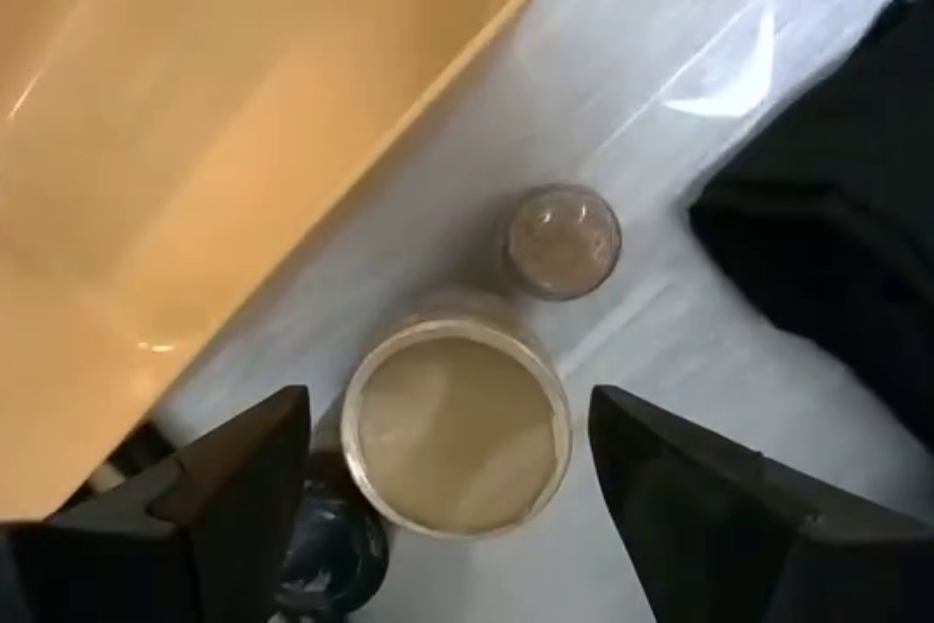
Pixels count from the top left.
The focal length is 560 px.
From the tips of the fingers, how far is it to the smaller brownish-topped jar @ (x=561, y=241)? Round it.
4 inches
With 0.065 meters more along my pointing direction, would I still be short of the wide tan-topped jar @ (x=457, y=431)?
No
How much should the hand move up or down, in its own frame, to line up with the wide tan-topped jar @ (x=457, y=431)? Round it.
Down 1 inch
